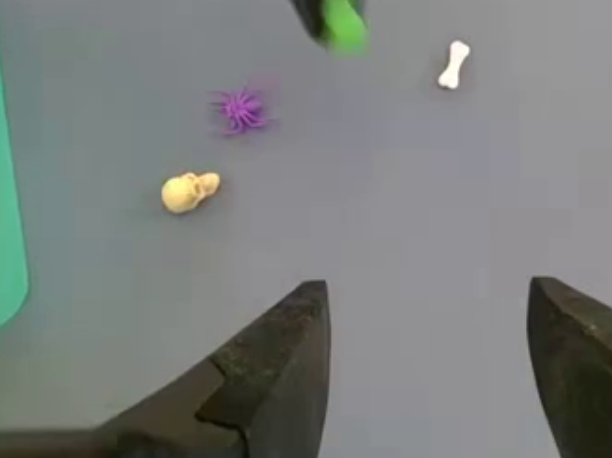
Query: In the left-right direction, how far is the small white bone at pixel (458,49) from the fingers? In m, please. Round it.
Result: right by 0.03
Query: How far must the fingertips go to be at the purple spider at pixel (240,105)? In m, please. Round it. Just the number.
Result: 0.20
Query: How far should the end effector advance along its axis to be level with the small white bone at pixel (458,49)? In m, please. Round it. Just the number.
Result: 0.21
